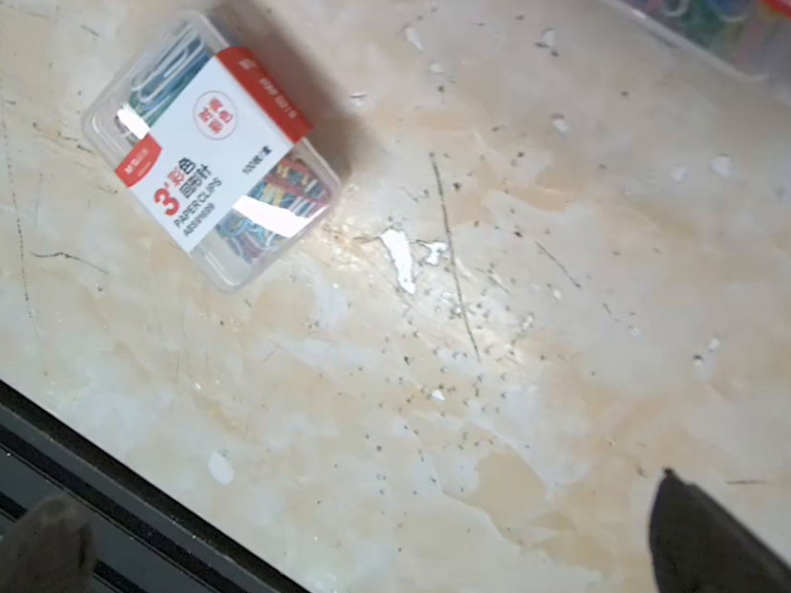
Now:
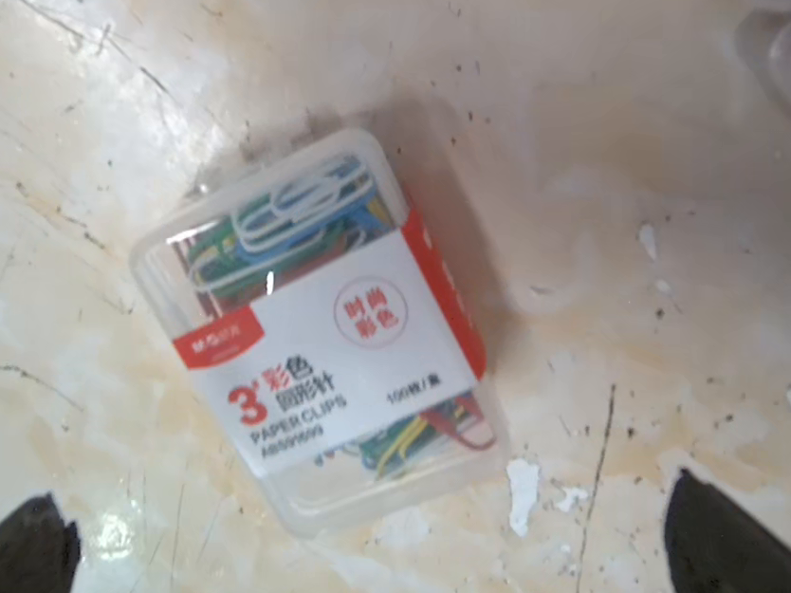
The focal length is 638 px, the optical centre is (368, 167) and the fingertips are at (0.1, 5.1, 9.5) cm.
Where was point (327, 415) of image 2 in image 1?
[213, 193]
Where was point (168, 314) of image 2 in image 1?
[113, 158]
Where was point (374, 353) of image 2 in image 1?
[225, 142]
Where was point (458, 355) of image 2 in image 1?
[275, 129]
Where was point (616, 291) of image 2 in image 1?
[407, 81]
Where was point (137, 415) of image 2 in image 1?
[139, 266]
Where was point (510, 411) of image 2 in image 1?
[371, 194]
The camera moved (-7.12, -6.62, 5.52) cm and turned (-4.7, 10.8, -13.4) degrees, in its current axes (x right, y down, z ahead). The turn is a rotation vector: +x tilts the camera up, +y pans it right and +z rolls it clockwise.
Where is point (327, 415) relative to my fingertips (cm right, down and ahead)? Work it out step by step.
In image 1: (213, 193)
Lens distortion: small
Without the rotation = (213, 193) rotated by (4.7, -10.8, 13.4) degrees = (83, 87)
Parallax in y = 87 - 415 = -328 px
Pixels from centre = 87 - 167 = -80 px
Depth = (focal length · move down - pixels from centre · move ahead) / parallax = (638 · (-6.62) - (-80) · 5.52) / (-328) = (-4223.56 - (-441.6)) / (-328) = -3781.96 / (-328) = 11.5 cm
Right of the camera ≈ -0.7 cm
Down from the camera ≈ 4.2 cm
Offset = (right, down, depth) - fingertips = (-0.7, 4.2, 11.5) - (0.1, 5.1, 9.5) = (-0.8, -0.9, 2.0) cm
Is that point where the fingertips would close? no
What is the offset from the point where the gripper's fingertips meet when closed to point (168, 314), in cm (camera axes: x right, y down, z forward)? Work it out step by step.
In image 1: (113, 158)
Lens distortion: small
Without the rotation = (113, 158) rotated by (4.7, -10.8, 13.4) degrees = (-25, 22)
Parallax in y = 22 - 314 = -292 px
Pixels from centre = 22 - 167 = -145 px
Depth = (focal length · move down - pixels from centre · move ahead) / parallax = (638 · (-6.62) - (-145) · 5.52) / (-292) = (-4223.56 - (-800.4)) / (-292) = -3423.16 / (-292) = 11.7 cm
Right of the camera ≈ -3.7 cm
Down from the camera ≈ 2.5 cm
Offset = (right, down, depth) - fingertips = (-3.7, 2.5, 11.7) - (0.1, 5.1, 9.5) = (-3.8, -2.6, 2.2) cm
Is that point where the fingertips would close? no
